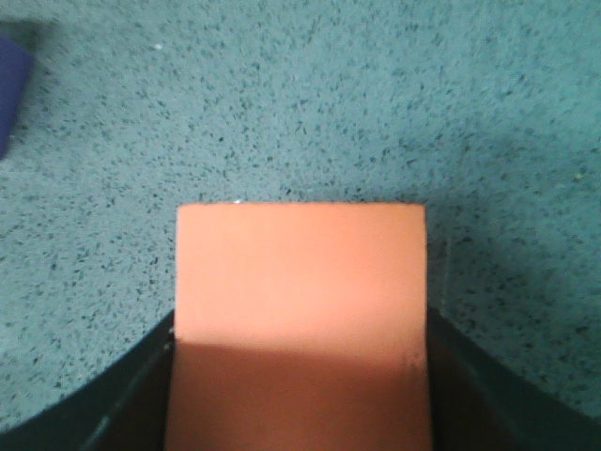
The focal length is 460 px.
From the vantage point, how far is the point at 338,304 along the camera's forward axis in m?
0.092

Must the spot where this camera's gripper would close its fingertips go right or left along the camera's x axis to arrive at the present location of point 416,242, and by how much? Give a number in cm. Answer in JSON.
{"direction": "right", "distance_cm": 2.1}

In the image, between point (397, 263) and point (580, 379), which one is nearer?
point (397, 263)

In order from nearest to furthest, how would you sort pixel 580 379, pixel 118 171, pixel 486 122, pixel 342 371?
pixel 342 371, pixel 580 379, pixel 486 122, pixel 118 171

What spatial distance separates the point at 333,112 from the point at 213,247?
13.1 centimetres

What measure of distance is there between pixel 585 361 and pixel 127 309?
0.187 meters

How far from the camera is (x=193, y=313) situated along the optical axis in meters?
0.094

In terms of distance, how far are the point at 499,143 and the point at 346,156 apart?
0.063 m

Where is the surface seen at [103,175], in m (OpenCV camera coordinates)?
(-0.095, -0.019, 0.228)

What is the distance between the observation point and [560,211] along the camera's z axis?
0.602ft

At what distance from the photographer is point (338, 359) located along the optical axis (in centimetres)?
9.0

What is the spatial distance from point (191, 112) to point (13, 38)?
118 mm

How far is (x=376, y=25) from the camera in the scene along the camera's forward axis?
0.217 m

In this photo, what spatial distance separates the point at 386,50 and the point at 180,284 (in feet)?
0.530

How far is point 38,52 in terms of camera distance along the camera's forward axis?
25.1 centimetres

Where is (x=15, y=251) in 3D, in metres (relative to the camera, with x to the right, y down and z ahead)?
(-0.138, 0.018, 0.228)

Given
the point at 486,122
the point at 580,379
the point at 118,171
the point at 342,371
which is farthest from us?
the point at 118,171

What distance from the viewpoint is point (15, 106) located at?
0.799 ft

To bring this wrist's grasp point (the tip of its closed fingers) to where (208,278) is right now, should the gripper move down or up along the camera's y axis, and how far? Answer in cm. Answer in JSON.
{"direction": "up", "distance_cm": 1.9}

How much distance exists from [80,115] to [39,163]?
3.2 centimetres

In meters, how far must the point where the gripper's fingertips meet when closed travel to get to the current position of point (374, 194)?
0.097

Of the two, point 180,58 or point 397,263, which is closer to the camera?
point 397,263

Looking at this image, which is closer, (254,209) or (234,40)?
(254,209)

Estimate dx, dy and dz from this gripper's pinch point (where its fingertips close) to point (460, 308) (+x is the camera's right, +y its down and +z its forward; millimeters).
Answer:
(61, 5, 66)

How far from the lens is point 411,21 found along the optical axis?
0.702 feet

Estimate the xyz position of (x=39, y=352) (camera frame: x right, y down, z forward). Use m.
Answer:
(-0.118, 0.063, 0.214)

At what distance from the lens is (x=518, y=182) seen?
0.189 m
